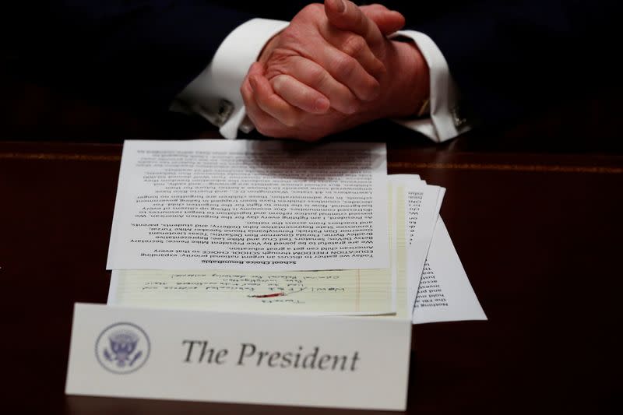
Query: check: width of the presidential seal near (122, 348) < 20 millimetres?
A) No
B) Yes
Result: A
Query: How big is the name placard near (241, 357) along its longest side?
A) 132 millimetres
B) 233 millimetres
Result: B
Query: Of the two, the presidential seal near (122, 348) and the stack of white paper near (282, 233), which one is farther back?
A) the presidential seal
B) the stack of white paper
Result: B
